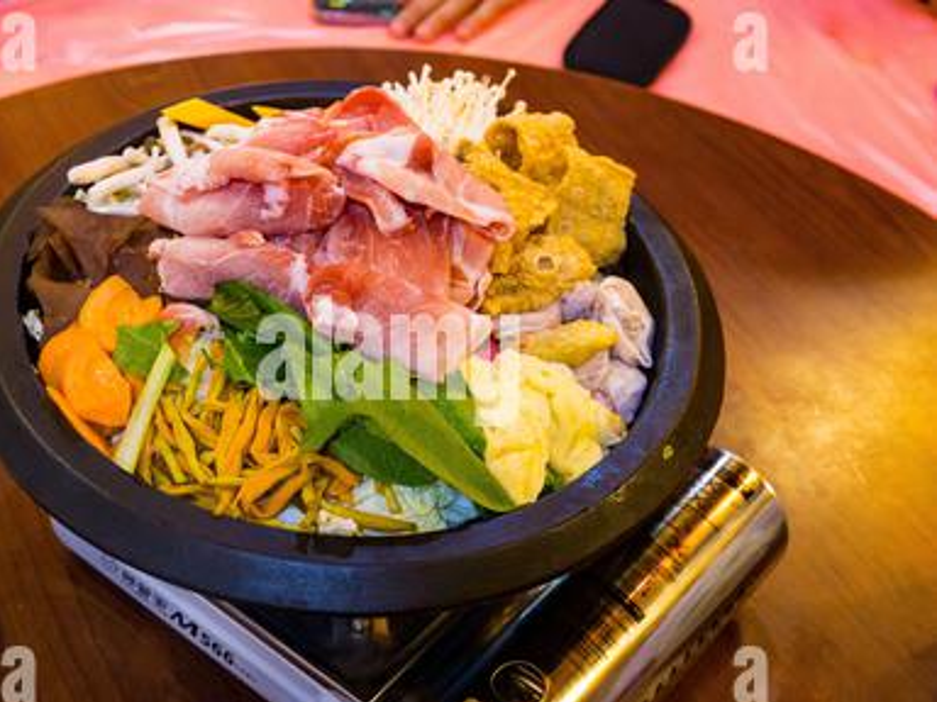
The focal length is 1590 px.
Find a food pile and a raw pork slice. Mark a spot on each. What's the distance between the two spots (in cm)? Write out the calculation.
Food pile: pixel (347, 308), depth ≈ 75.8 cm
Raw pork slice: pixel (245, 193), depth ≈ 79.7 cm
Difference in the image plane ≈ 7.9 cm
Depth difference = 79.7 − 75.8 = 3.9 cm
Distance = √(difference in the image plane² + depth difference²) = √(7.9² + 3.9²) = 8.8 cm
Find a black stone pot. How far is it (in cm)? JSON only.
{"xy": [330, 559], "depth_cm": 67.6}
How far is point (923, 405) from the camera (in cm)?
90.6
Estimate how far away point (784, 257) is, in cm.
99.5
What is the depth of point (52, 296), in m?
0.781
